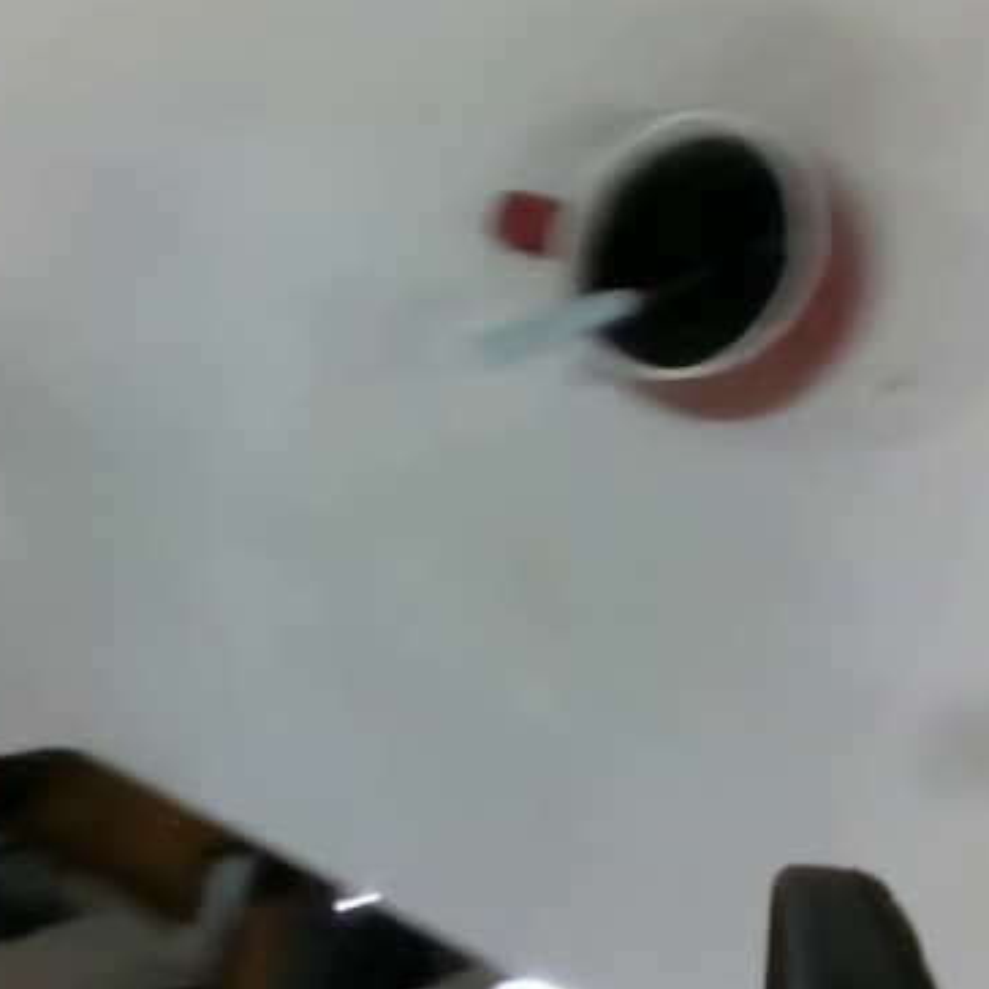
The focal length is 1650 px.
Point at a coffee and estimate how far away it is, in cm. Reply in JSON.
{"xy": [696, 229], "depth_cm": 55.4}
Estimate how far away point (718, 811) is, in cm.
61.0
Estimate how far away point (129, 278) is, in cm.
71.6
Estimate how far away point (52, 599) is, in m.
0.723
